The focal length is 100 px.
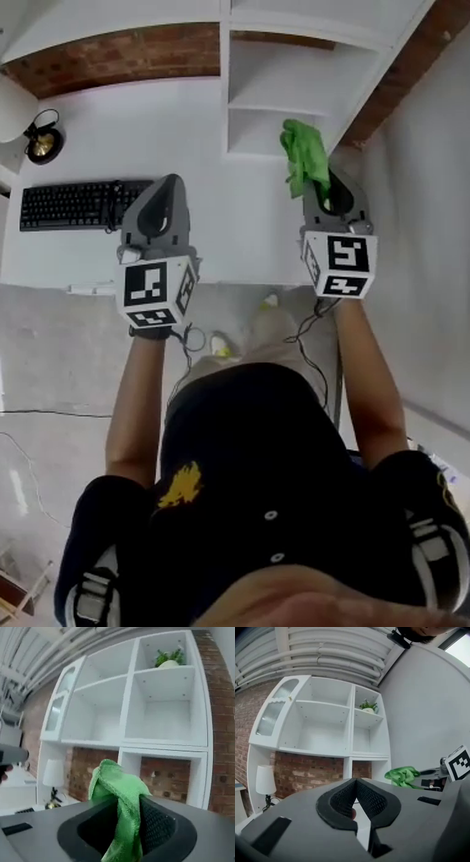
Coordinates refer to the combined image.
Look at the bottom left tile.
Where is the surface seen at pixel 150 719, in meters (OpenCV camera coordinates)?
(0.196, -0.146, 0.584)

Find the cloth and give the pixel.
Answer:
(121,847)

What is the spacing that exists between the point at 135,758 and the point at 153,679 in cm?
37.3

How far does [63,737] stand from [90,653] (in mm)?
1388

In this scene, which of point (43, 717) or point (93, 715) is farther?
point (43, 717)

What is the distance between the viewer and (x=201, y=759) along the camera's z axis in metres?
0.24

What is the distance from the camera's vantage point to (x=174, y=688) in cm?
42.6

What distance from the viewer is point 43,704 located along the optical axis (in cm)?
166.7

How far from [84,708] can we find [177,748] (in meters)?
0.66

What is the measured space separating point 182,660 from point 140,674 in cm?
22.9

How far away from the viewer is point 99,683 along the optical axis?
506 millimetres

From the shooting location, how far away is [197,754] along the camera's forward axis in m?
0.24

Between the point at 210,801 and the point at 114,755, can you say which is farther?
the point at 114,755

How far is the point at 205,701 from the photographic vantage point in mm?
253

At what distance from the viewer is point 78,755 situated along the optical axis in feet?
3.05

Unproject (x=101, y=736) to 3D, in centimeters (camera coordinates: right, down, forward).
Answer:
(-11.7, -5.7, 75.0)

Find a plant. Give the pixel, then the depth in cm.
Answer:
(168,657), 37.3 cm

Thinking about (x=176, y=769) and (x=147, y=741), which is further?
(x=176, y=769)

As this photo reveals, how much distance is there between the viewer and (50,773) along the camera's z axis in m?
0.66
